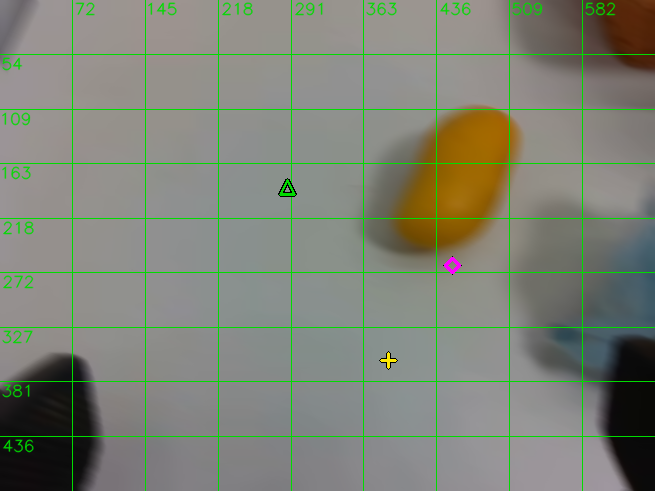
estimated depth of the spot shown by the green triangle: 12.7 in
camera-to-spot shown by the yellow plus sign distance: 10.8 in
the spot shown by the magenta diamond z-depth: 11.4 in
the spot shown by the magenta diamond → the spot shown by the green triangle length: 3.7 in
